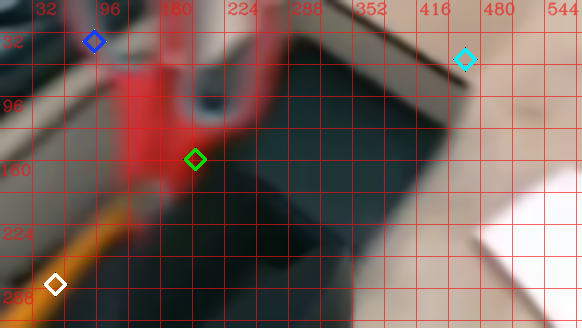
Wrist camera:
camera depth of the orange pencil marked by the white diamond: 32.5 cm
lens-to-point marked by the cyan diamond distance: 41.1 cm
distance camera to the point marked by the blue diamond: 26.9 cm
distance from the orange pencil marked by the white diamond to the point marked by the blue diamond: 11.1 cm
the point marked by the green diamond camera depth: 27.5 cm
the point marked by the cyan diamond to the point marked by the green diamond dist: 20.0 cm
